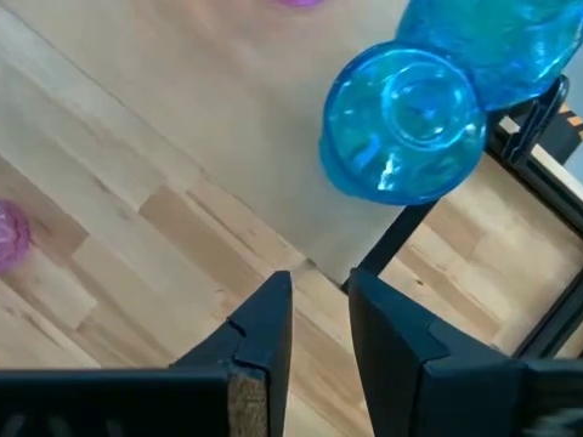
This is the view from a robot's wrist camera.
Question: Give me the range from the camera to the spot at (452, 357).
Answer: Roughly 6.1 cm

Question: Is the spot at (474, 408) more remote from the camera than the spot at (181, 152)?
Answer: No

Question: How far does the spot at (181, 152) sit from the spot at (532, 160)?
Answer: Roughly 33.7 cm

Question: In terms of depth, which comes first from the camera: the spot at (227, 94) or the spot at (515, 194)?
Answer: The spot at (227, 94)

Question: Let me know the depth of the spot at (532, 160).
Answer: Roughly 38.6 cm

